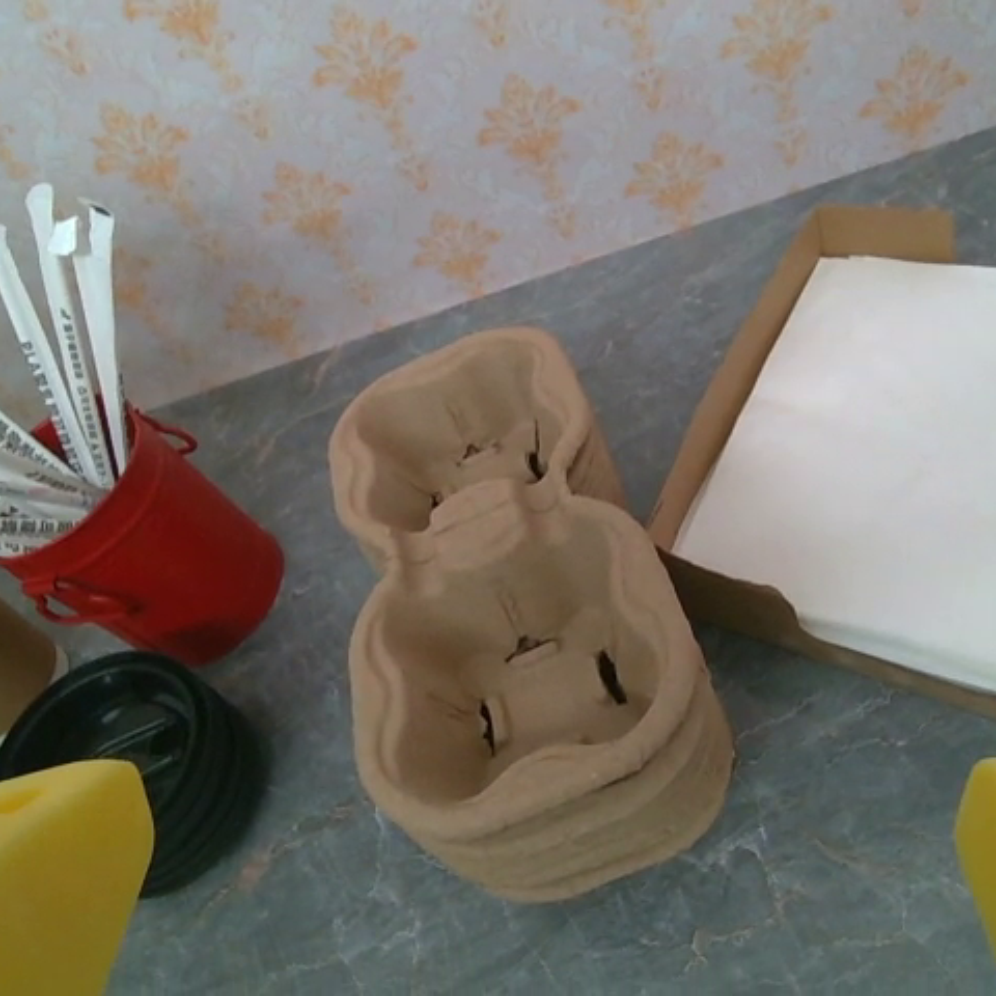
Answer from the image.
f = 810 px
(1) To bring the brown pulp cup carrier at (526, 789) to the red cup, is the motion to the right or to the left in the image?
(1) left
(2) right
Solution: (1)
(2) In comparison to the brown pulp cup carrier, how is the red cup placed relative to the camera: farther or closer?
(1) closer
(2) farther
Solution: (2)
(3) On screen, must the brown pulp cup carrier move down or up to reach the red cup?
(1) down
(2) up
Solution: (2)
